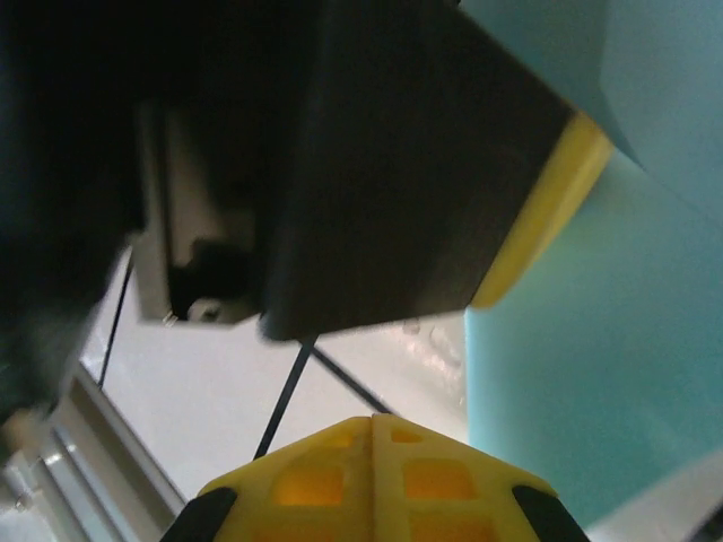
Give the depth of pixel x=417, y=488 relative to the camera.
7.2cm
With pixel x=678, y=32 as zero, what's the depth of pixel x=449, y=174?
-2.6cm
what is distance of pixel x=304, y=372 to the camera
14.1cm
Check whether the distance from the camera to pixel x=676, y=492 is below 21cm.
Yes
